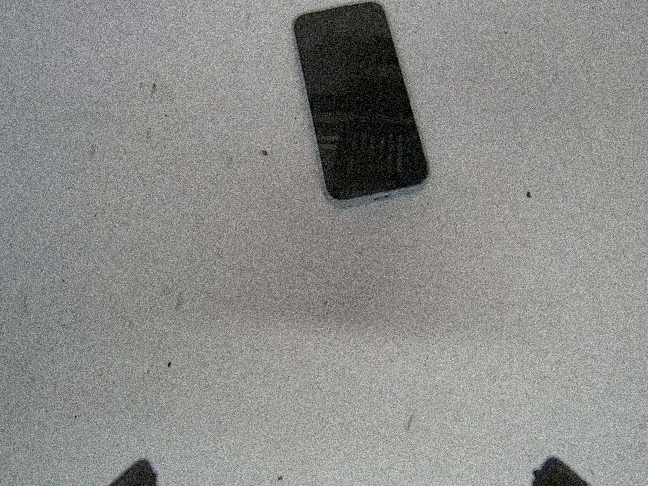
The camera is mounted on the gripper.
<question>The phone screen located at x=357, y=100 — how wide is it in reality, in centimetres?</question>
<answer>7.1</answer>
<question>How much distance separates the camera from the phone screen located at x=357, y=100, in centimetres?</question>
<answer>26.7</answer>
